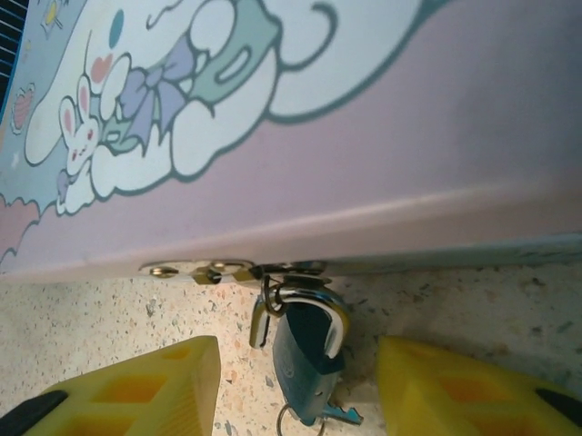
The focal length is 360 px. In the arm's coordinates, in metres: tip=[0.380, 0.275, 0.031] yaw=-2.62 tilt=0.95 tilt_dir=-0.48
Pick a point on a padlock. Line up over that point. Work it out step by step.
Padlock: pixel (304, 373)
Spot straight below the gripper: (297, 353)
Offset right in the picture ≈ 0.003 m
Offset up in the picture ≈ -0.005 m
Picture right, in the arm's axes = (cos(yaw), sin(yaw)) = (cos(-2.62), sin(-2.62)) = (-0.867, -0.498)
Picture up, in the arm's axes = (-sin(yaw), cos(yaw)) = (0.498, -0.867)
Move = offset right × picture right + offset up × picture up = 0.003 × (-0.867, -0.498) + (-0.005) × (0.498, -0.867) = (-0.005, 0.003) m
New position = tip + move = (0.380, 0.275) + (-0.005, 0.003) = (0.375, 0.278) m
Distance to move = √((-0.005)² + 0.003²) = 0.006 m
Already lined up (within 0.02 m)? 0.006 < 0.02, so yes
